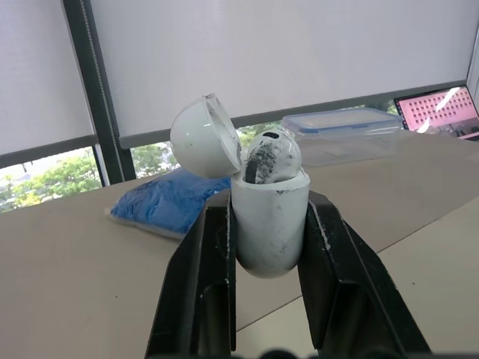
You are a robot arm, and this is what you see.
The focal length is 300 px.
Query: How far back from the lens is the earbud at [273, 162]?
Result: It's about 68 mm away.
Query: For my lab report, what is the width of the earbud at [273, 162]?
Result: It's about 13 mm across.
